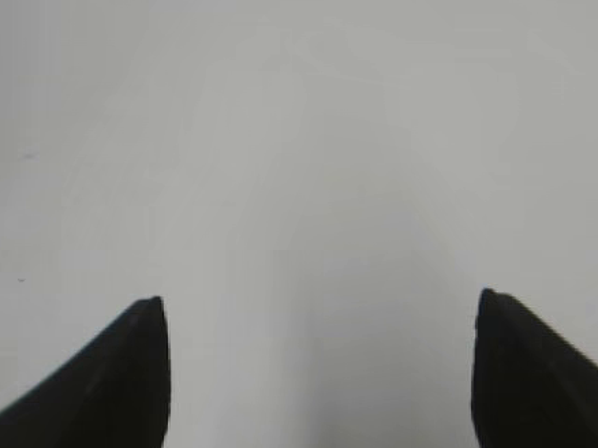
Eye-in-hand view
> Report the depth value at the spot at pixel (272,221). [mm]
399 mm
> What depth would a depth sensor at the camera report for the spot at pixel (378,284) in mm?
369 mm
> Depth estimate for the spot at pixel (310,404), please. [mm]
336 mm
